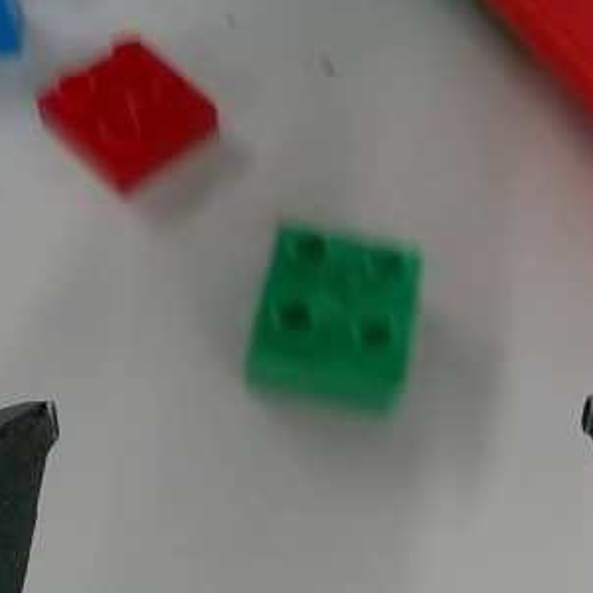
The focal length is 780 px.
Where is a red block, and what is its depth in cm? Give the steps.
Location: (129, 113)
Edges: (81, 70), (176, 156)
Size in the image = sqrt((176 - 81)^2 + (156 - 70)^2) = 128 px
Actual size: about 3.1 cm
Depth = focal length * actual size / size in the image = 780 * 3.1 / 128 = 18.9 cm
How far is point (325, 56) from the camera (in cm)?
21.6
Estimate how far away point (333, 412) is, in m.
0.18
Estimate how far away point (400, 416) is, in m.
0.18
